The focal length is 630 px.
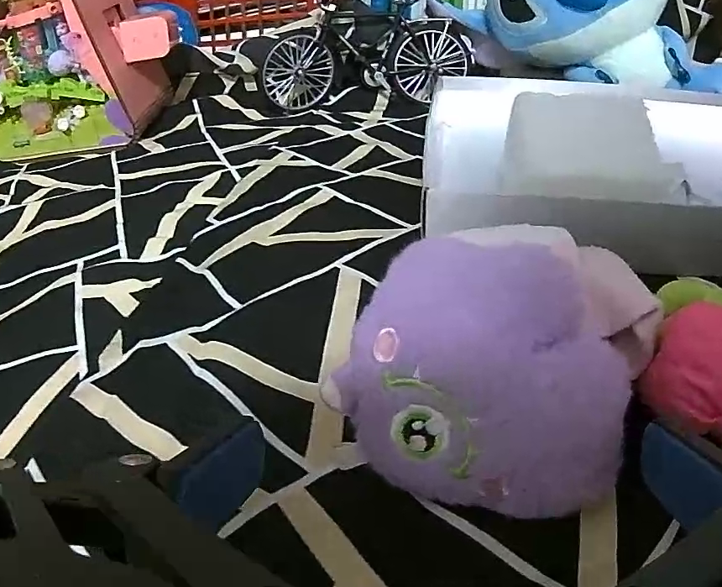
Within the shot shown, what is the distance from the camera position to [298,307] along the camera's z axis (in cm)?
24.6

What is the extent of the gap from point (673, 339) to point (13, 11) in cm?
50.4

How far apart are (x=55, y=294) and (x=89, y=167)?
0.18 m

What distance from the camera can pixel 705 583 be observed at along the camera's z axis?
0.06 metres

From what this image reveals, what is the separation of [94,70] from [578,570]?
17.50 inches

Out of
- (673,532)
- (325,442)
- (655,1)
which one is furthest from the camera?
(655,1)

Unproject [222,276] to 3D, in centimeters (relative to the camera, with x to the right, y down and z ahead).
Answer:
(-6.1, -0.7, 26.8)

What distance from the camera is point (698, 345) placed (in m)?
0.15

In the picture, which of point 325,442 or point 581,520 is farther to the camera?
point 325,442

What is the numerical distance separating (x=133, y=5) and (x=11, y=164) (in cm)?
17.2

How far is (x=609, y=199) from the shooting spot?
0.24m

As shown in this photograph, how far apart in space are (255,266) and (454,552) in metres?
0.16

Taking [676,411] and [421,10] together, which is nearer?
[676,411]

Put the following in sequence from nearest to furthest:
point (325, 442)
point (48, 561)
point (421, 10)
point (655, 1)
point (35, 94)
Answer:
point (48, 561)
point (325, 442)
point (655, 1)
point (35, 94)
point (421, 10)

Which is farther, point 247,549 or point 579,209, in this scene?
point 579,209

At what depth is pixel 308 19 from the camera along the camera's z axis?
0.49 metres

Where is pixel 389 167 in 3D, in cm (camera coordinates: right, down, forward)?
(1.6, -7.6, 37.4)

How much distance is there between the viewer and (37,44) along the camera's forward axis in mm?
419

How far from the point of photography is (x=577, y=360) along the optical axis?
0.15 meters

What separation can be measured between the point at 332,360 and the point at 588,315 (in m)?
0.09

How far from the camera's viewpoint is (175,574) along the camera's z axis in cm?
6.7

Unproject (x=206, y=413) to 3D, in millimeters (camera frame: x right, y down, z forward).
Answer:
(-50, 38, 196)

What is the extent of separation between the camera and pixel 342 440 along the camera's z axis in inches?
7.29
